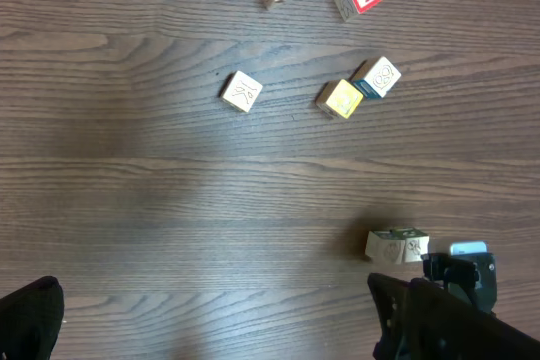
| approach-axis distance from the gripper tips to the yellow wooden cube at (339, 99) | 10 inches |
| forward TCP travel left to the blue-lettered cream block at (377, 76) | 11 inches |
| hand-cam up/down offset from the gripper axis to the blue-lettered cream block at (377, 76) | up 1 inch |
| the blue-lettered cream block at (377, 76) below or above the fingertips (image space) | above |
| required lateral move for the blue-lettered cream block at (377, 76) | right |
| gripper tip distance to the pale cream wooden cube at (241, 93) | 10 inches |
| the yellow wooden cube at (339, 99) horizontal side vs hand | right |
